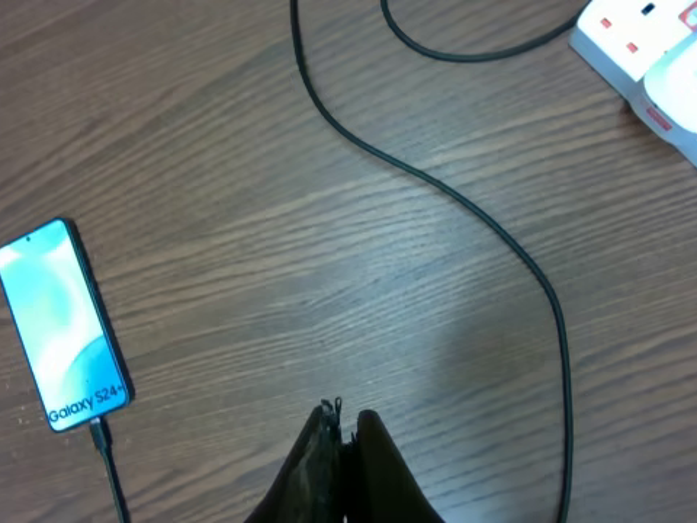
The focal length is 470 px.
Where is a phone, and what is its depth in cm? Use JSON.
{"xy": [44, 270], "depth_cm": 37.6}
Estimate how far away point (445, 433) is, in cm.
32.6
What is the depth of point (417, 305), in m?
0.33
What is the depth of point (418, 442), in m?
0.33
